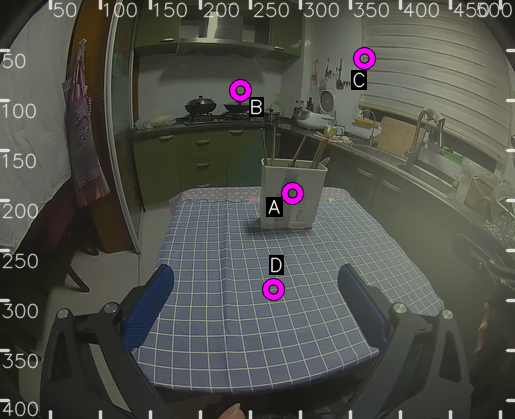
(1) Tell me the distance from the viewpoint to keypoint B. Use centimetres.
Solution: 202.2
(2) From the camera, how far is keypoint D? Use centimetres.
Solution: 32.9
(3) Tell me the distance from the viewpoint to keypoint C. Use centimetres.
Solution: 117.8
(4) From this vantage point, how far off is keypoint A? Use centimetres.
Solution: 43.4
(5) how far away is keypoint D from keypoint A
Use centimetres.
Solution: 21.3
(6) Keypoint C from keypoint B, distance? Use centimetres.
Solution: 143.9
